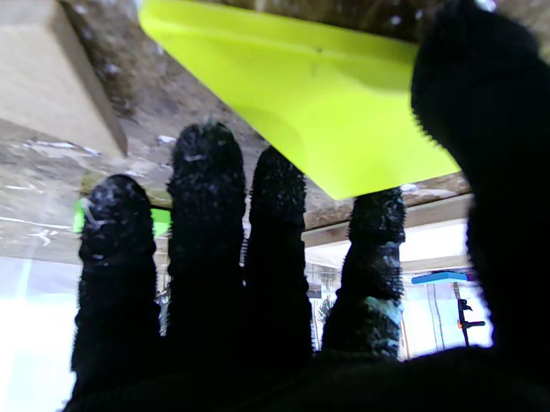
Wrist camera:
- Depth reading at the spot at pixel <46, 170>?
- 13.5cm
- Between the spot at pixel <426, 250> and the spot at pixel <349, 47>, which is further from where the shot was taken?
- the spot at pixel <426, 250>
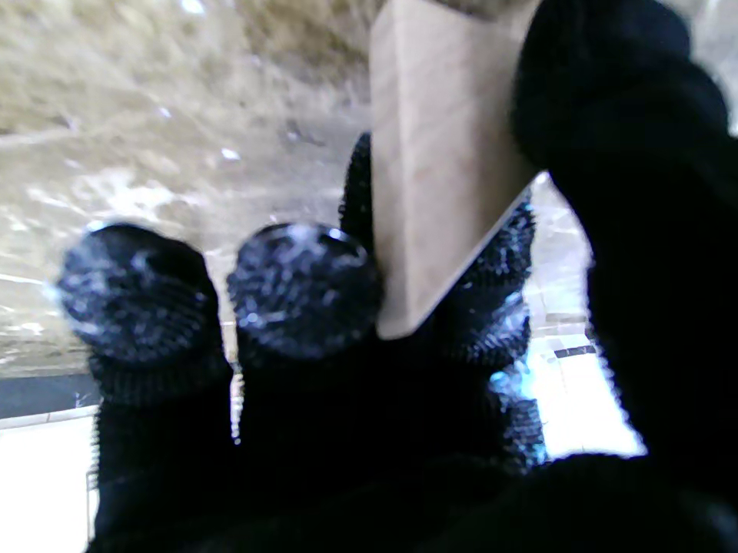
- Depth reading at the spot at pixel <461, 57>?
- 7.3cm
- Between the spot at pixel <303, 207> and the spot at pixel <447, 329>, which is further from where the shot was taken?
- the spot at pixel <303, 207>
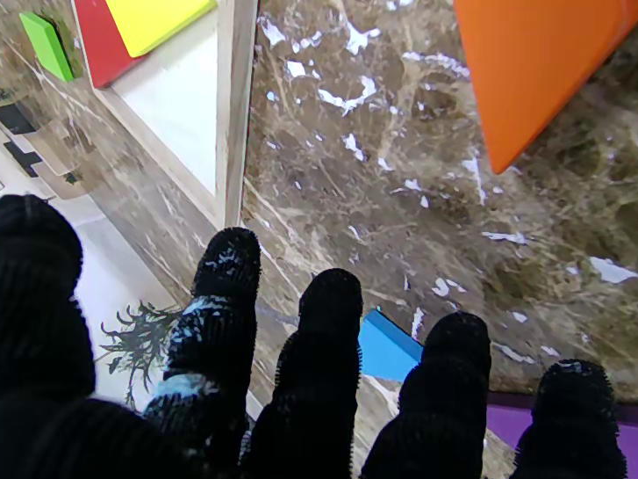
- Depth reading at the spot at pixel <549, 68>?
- 10.6cm
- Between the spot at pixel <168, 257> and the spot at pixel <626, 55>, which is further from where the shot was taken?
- the spot at pixel <168, 257>
